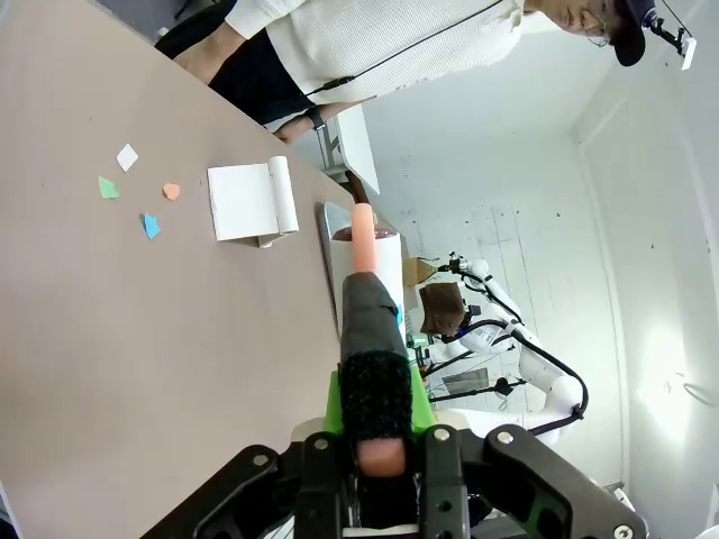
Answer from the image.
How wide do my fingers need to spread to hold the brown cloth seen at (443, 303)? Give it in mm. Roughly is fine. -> ~117 mm
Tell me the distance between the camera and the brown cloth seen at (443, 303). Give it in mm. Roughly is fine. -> ~1151 mm
